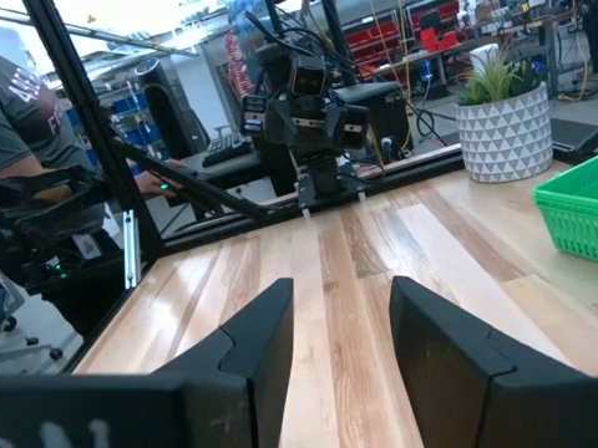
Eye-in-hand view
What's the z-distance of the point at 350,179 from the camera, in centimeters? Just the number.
78.2
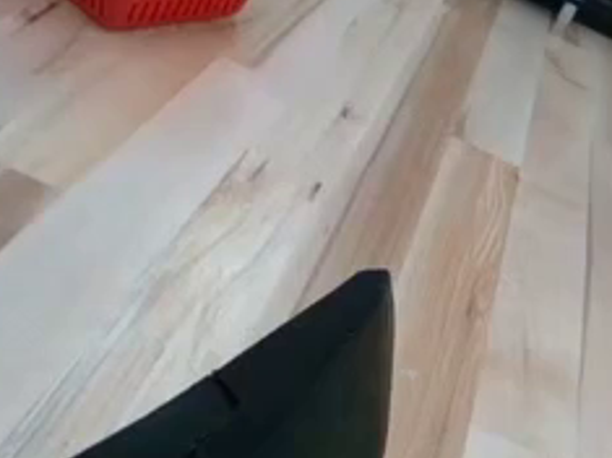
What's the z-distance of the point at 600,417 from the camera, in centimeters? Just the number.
33.8
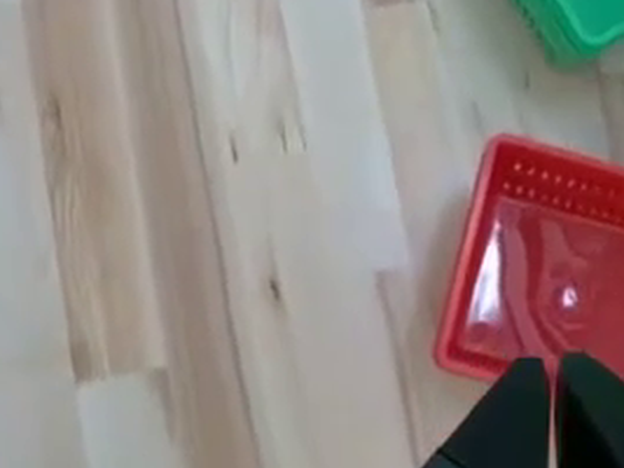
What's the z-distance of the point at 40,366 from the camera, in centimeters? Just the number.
41.1
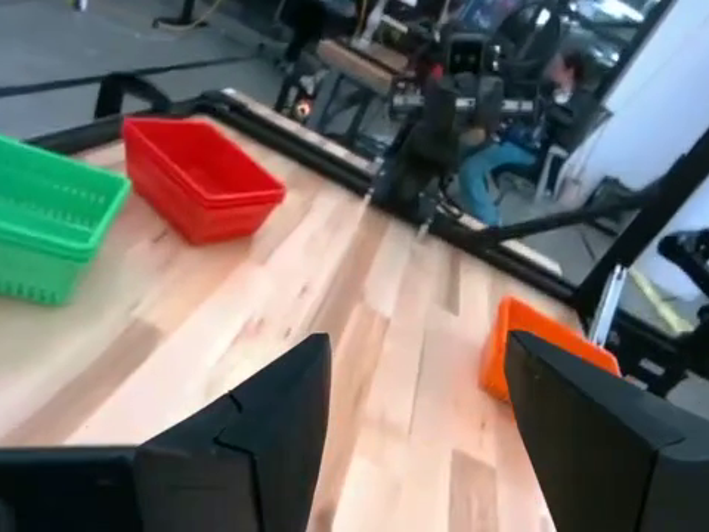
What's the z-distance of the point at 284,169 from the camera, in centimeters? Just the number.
77.7
